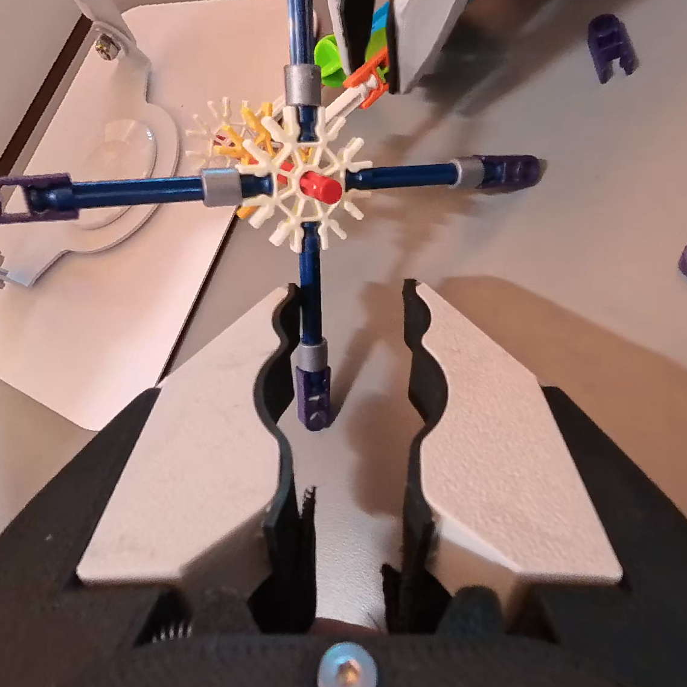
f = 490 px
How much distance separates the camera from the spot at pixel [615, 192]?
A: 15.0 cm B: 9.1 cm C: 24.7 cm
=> A
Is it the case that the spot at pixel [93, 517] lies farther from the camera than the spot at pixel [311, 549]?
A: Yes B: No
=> B
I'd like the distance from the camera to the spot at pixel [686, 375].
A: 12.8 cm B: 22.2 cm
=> A
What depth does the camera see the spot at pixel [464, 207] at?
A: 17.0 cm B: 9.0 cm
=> A
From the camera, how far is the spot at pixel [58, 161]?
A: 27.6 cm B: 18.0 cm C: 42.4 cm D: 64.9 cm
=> A
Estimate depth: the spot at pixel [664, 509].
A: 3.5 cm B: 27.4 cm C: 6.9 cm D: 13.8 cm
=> C
